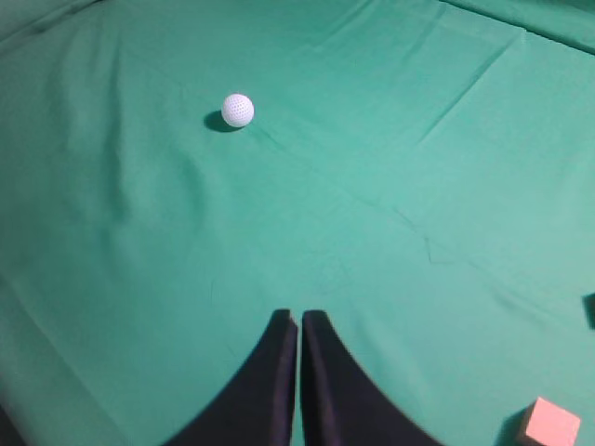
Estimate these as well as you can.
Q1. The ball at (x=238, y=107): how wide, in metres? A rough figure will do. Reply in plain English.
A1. Approximately 0.04 metres.

